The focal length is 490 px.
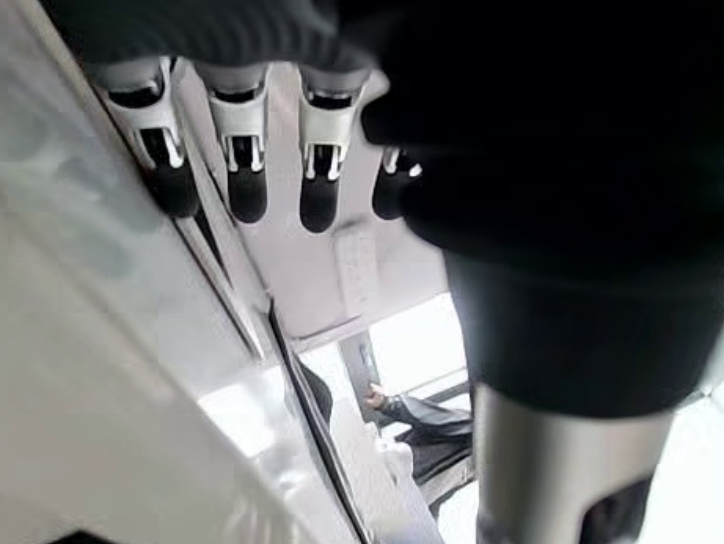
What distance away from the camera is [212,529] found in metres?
0.142

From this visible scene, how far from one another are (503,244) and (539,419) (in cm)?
3.2

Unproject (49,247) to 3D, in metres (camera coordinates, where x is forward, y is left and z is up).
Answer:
(0.081, 0.053, 0.004)

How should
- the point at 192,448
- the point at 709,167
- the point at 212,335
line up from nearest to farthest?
the point at 709,167 → the point at 192,448 → the point at 212,335

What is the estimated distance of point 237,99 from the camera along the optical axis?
14.0cm

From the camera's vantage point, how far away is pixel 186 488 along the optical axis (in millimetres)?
124

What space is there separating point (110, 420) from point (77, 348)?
0.067 ft

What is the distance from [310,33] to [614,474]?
82 millimetres

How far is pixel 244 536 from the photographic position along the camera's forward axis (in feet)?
0.508

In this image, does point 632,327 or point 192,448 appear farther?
point 192,448

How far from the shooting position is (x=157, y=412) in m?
0.105

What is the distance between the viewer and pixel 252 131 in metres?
0.153

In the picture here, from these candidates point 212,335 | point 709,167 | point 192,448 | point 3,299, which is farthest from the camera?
point 212,335

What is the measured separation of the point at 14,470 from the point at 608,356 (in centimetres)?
11.4

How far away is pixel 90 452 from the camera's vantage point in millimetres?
101

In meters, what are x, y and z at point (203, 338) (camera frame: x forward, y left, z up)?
(0.143, 0.048, -0.020)

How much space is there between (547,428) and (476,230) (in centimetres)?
3.6

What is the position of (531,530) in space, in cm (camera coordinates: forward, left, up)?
(8.7, -3.0, -4.6)

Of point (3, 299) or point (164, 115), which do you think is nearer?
point (3, 299)

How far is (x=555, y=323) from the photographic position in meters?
0.071

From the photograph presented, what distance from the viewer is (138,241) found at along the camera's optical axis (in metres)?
0.125

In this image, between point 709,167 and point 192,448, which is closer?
point 709,167
